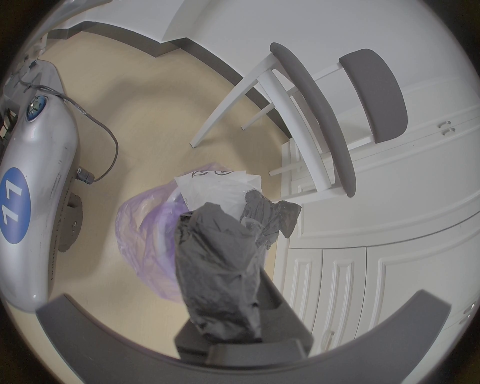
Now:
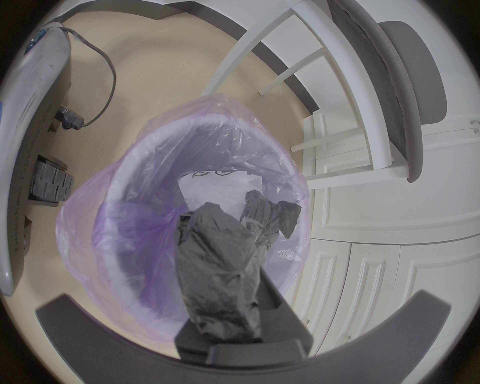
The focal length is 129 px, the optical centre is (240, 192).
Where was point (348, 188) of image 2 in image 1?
[318, 204]
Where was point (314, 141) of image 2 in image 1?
[290, 166]
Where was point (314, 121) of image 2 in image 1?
[290, 147]
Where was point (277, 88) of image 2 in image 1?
[258, 121]
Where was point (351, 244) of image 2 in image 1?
[322, 250]
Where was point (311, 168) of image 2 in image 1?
[287, 189]
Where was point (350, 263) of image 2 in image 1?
[323, 266]
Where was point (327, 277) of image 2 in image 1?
[305, 280]
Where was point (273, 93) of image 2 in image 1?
[254, 126]
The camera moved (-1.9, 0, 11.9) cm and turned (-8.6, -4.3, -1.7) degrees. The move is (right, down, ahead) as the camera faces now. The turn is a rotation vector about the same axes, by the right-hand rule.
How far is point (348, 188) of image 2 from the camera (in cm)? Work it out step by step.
In image 1: (318, 204)
Lens distortion: too large to triangulate
Estimated depth: about 44.3 cm
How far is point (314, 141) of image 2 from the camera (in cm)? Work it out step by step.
In image 1: (290, 166)
Lens distortion: too large to triangulate
Estimated depth: about 52.2 cm
